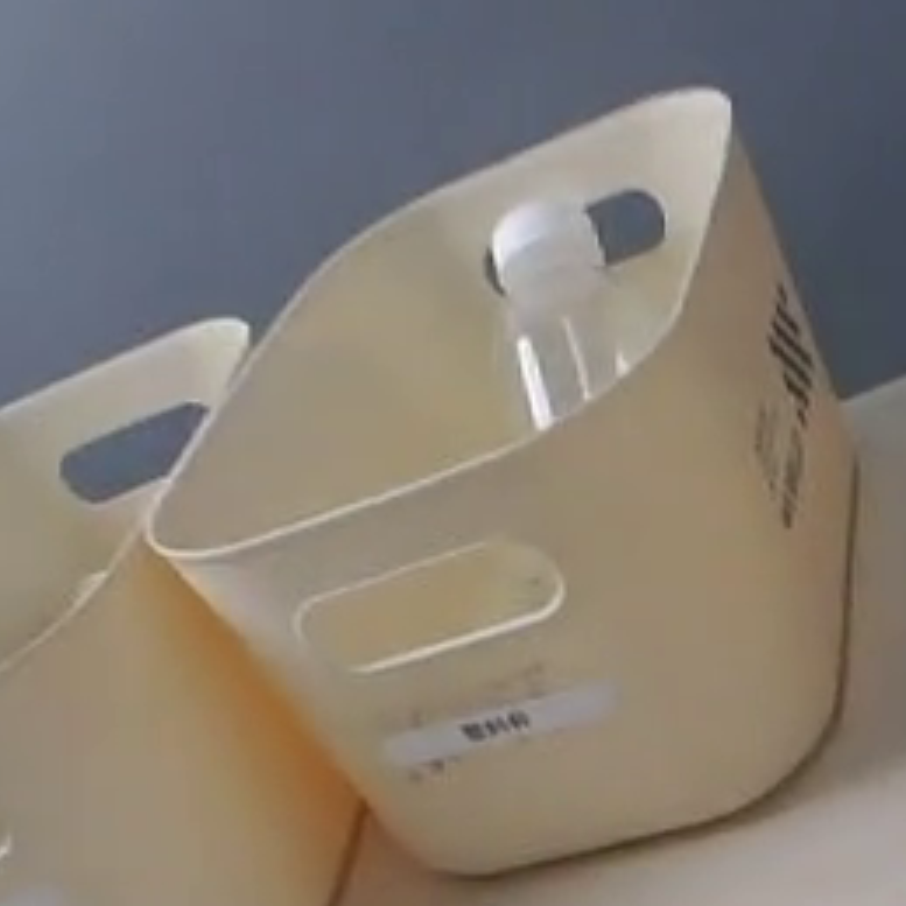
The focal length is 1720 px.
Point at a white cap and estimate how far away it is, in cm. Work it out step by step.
Position in the image: (543, 239)
Opposite edges: (491, 254), (597, 233)
Apparent size = sqrt((597 - 491)^2 + (254 - 233)^2) = 108 px
Real size ≈ 4.1 cm
Depth = focal length * real size / apparent size = 1720 * 4.1 / 108 = 65.3 cm
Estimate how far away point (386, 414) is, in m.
0.653
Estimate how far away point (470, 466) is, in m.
0.435
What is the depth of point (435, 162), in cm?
97.6
